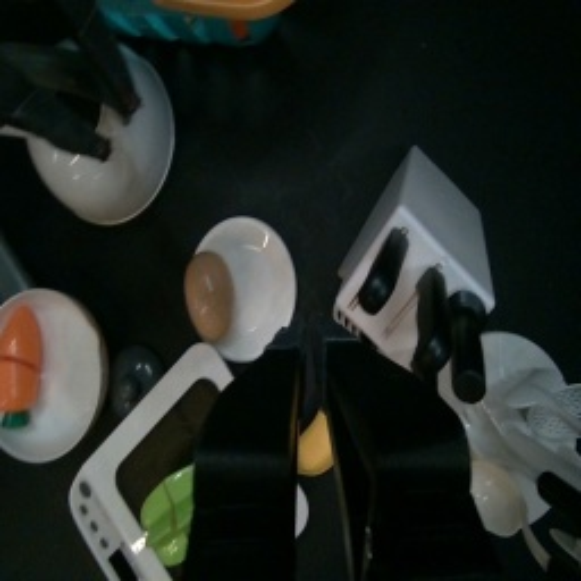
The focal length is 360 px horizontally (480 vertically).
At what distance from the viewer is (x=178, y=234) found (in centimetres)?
34.1

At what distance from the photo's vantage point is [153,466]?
315 mm

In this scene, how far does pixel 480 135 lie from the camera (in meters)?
0.33

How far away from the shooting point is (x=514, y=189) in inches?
13.07

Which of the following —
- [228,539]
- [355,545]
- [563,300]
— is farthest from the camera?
[563,300]

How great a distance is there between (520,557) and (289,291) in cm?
28.6

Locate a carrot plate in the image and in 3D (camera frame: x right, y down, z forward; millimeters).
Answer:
(35,375), at (-241, 61, 331)

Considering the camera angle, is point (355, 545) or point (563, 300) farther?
point (563, 300)

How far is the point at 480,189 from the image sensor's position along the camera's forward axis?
1.092ft

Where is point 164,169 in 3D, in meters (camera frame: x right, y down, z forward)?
(-0.118, -0.083, 0.328)

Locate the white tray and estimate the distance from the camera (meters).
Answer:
(162, 466), 0.315 meters

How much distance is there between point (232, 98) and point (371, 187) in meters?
0.15

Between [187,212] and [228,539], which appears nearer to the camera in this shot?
[228,539]

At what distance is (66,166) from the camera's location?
0.925 ft

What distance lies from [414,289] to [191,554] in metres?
0.18

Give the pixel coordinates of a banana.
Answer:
[314,445]

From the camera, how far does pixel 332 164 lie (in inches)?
13.25

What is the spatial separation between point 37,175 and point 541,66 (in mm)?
489

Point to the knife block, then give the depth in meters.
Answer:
(418, 264), 0.208 meters

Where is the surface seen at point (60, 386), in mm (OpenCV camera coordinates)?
(-225, 71, 342)

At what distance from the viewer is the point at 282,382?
0.10m
